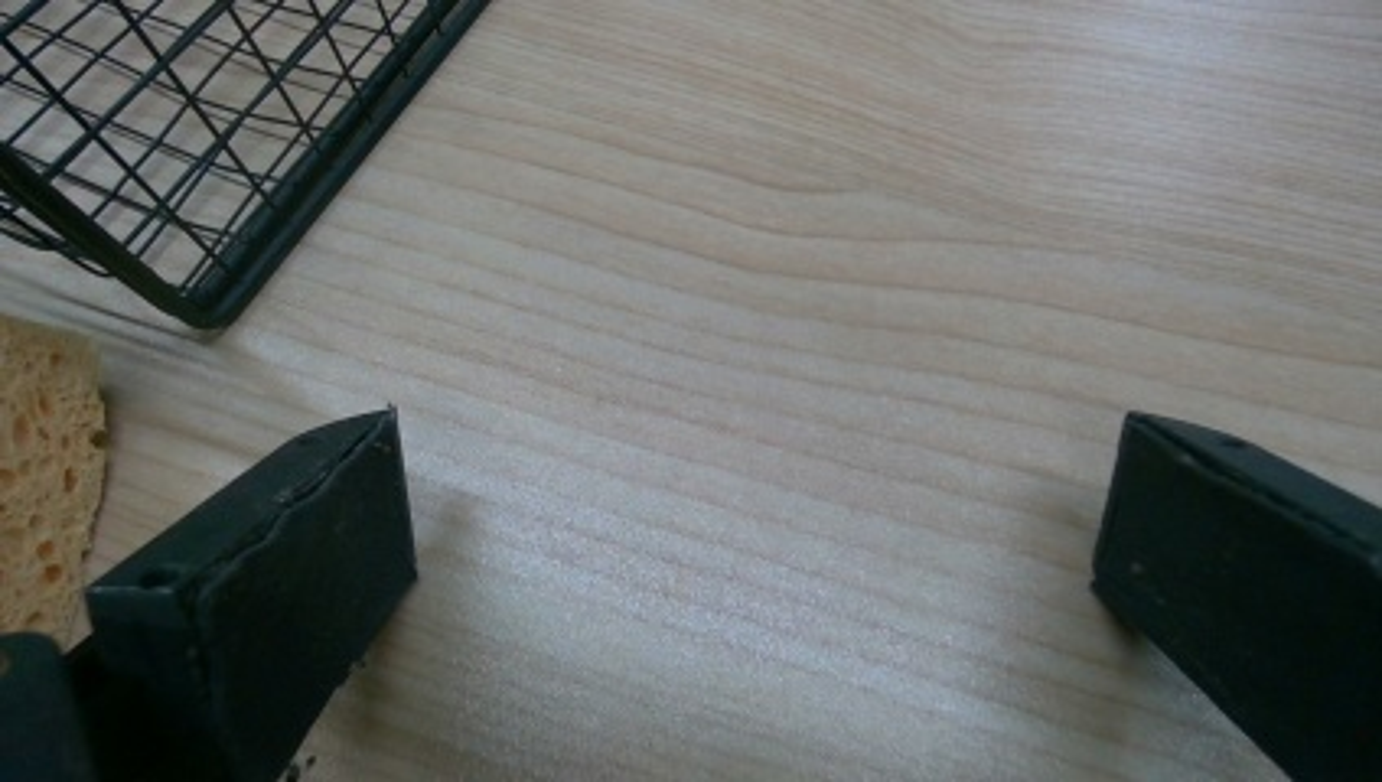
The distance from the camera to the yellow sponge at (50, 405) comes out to 9 centimeters.
